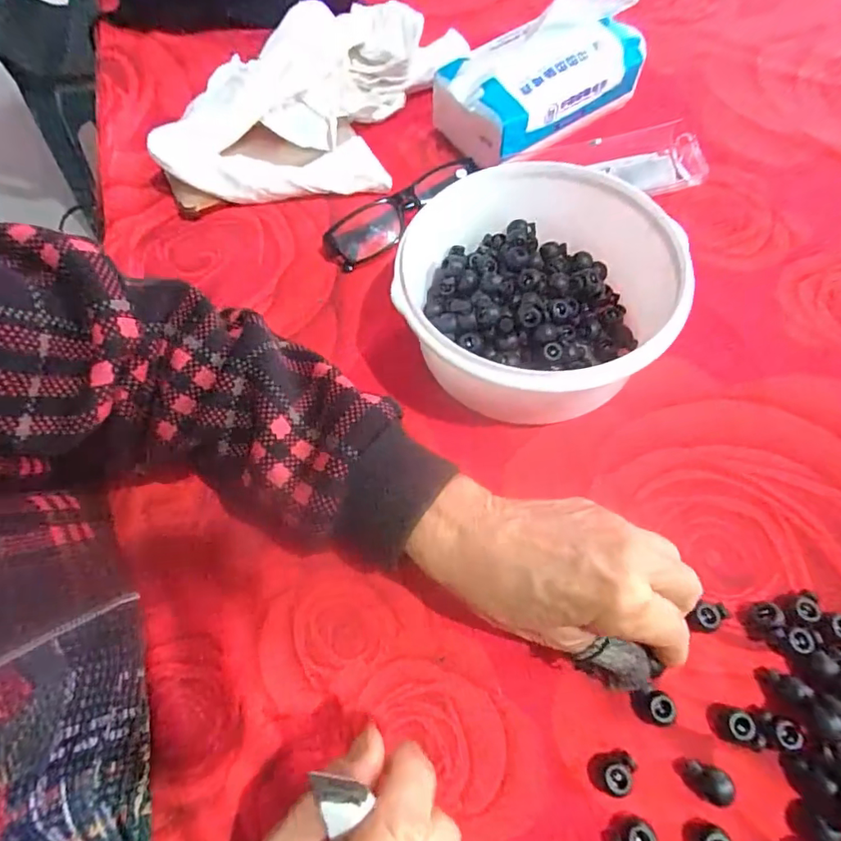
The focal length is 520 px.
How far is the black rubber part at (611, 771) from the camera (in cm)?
24.5
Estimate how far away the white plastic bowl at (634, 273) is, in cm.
32.9
